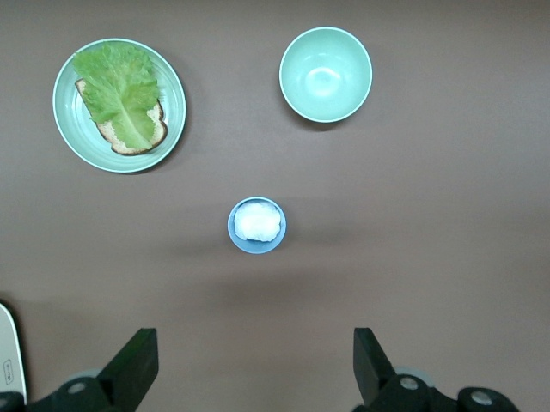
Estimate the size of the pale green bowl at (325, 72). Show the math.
Physical size: about 13.6 cm
Edge pixels: (325, 27), (325, 122)
Size in pixels = 122 - 27 = 95 px
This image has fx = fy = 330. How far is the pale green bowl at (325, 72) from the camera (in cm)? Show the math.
Distance from the camera = focal length * physical size / size in pixels = 330 * 13.6 / 95 = 47.2 cm
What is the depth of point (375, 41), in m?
0.526
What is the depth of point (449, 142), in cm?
54.8
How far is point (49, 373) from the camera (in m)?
0.576
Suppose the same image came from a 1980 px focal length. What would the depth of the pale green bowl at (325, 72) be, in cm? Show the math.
Distance from the camera = focal length * physical size / size in pixels = 1980 * 13.6 / 95 = 283.5 cm
